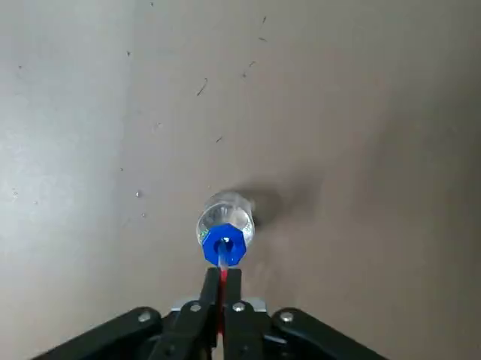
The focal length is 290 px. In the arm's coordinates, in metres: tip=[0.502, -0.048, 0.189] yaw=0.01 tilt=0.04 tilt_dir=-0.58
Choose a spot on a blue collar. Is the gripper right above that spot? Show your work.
Blue collar: at (224, 244)
Going straight down, the gripper lands at: (227, 234)
Error right in the picture: about -0.003 m
Error up in the picture: about -0.009 m
Picture right, in the arm's axes = (cos(yaw), sin(yaw)) = (cos(0.01), sin(0.01)) = (1.000, 0.010)
Picture up, in the arm's axes = (-sin(yaw), cos(yaw)) = (-0.010, 1.000)
Move = error right * picture right + error up * picture up = -0.003 * (1.000, 0.010) + (-0.009) * (-0.010, 1.000) = (-0.003, -0.009) m
Target = tip + move = (0.502, -0.048) + (-0.003, -0.009) = (0.499, -0.057) m
Distance to move = sqrt((-0.003)^2 + (-0.009)^2) = 0.009 m
Lined up (within 0.02 m)? 0.009 < 0.02, so yes
